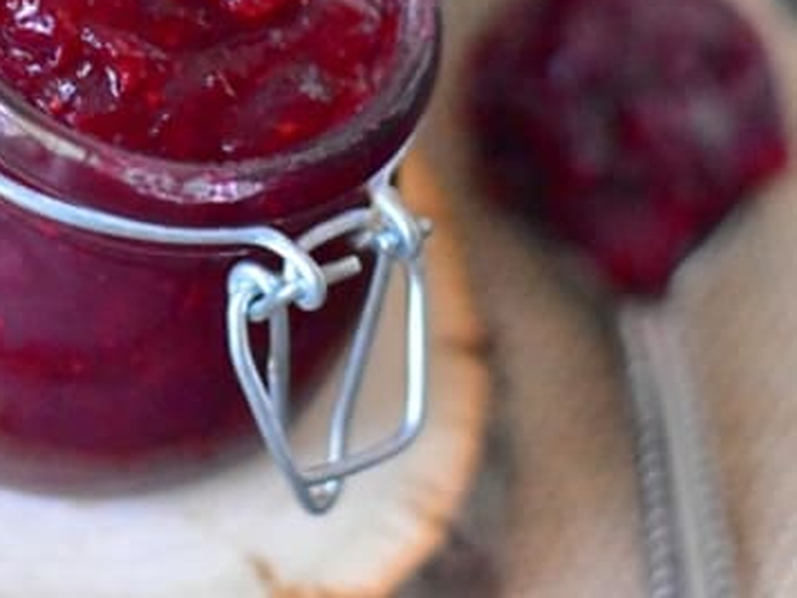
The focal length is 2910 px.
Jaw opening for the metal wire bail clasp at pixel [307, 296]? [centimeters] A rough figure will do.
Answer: 2 cm
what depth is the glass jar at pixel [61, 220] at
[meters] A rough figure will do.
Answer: 0.30 m
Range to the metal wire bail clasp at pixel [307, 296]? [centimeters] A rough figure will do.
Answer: 29 cm
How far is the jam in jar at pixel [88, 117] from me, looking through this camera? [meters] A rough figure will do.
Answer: 0.30 m
